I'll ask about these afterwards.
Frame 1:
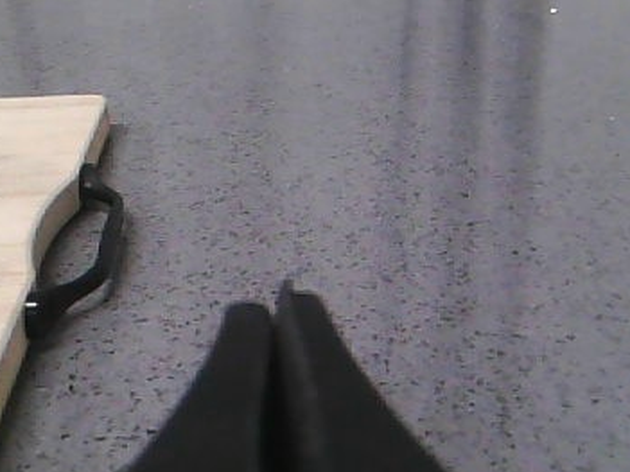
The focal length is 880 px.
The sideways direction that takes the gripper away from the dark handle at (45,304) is right.
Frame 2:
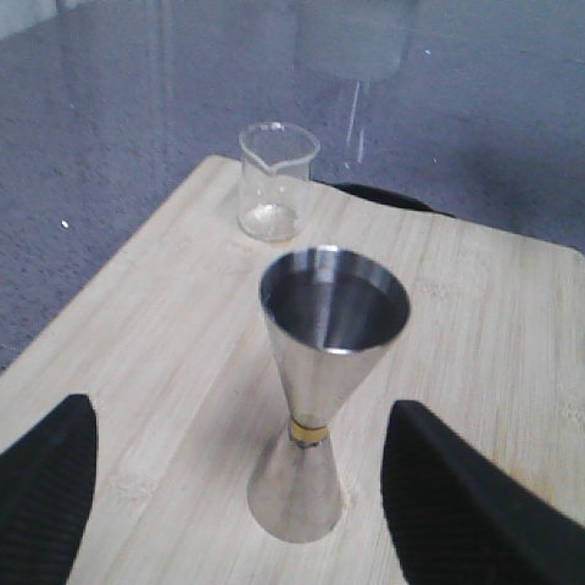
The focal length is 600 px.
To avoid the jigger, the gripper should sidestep left.
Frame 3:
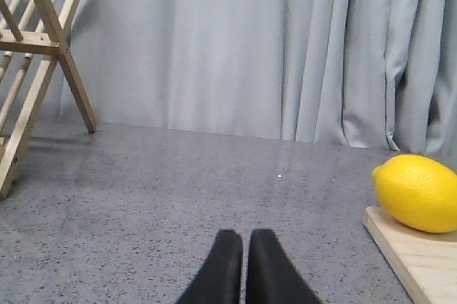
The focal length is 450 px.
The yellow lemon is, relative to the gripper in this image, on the right.
